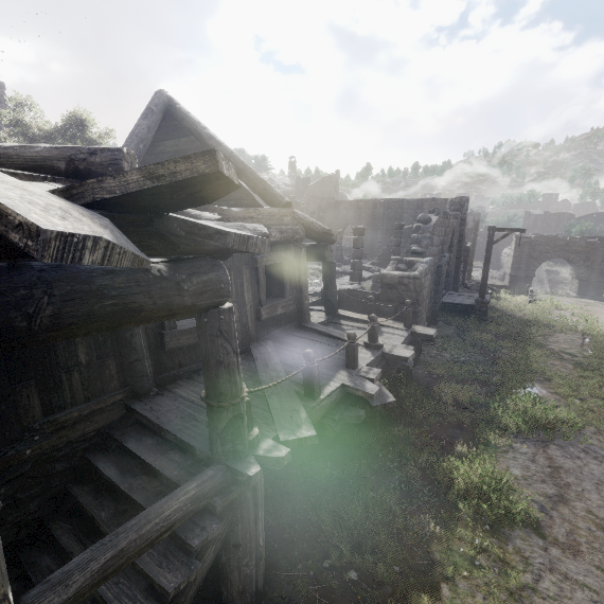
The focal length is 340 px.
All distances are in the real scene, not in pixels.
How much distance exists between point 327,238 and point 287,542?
7445 millimetres

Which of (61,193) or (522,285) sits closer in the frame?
(61,193)

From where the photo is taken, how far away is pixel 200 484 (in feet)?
11.5

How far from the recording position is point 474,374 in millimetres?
10927

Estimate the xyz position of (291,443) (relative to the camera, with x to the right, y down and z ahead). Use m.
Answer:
(-0.13, 1.81, 4.34)

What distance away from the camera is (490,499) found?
5.77 m

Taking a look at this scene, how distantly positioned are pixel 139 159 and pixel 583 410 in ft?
40.8

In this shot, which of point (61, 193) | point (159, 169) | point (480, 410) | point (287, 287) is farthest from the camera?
point (480, 410)

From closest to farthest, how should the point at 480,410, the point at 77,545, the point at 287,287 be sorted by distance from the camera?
1. the point at 77,545
2. the point at 287,287
3. the point at 480,410

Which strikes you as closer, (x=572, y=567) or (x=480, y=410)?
(x=572, y=567)

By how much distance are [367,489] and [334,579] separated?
1.50 m

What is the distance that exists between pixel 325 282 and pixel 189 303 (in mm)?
7675

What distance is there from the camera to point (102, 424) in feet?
15.4

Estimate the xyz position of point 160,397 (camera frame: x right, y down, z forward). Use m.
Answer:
(-2.16, 1.46, 5.12)

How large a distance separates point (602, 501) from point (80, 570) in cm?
780

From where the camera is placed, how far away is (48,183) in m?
3.31

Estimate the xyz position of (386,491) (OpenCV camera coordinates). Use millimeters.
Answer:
(1553, 3497, 6269)

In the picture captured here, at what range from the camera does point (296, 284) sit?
8.70 metres

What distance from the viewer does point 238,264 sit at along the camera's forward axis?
22.7ft

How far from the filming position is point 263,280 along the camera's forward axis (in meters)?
7.48

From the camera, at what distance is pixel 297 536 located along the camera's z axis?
209 inches

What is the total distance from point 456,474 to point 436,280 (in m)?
11.3

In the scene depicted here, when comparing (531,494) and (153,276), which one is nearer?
(153,276)
